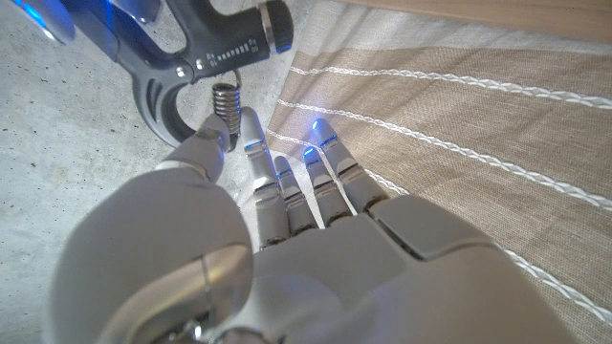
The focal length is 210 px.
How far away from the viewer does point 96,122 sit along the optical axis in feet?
1.904

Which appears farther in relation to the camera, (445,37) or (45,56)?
(45,56)

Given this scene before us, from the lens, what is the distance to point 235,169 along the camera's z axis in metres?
0.891

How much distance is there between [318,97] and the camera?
2.086 feet

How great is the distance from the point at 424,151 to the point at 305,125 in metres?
0.360

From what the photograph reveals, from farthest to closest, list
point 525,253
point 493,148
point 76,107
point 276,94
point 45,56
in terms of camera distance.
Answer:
point 276,94 → point 76,107 → point 45,56 → point 493,148 → point 525,253

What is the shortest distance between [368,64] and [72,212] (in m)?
0.951

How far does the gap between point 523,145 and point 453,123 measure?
9.9 cm

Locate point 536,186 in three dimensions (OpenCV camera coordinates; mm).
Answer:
(331, 13, 301)

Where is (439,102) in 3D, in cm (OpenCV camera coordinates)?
(26.2, -12.9, 40.6)

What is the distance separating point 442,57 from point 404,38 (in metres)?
0.104

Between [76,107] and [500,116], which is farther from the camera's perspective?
[76,107]

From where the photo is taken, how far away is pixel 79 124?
22.20 inches

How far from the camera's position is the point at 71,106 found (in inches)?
21.19

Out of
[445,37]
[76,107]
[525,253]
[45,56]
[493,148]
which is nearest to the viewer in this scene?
[525,253]

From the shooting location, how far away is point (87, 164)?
2.020 ft

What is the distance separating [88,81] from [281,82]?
0.531 m

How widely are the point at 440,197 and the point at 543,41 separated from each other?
9.94 inches

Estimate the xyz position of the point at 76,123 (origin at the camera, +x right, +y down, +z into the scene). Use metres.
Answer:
(-0.587, -0.127, 0.559)

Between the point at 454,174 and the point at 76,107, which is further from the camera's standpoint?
the point at 76,107

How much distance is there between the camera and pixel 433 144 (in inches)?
15.92

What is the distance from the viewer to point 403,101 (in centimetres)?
45.5

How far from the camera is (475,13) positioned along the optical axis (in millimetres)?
352
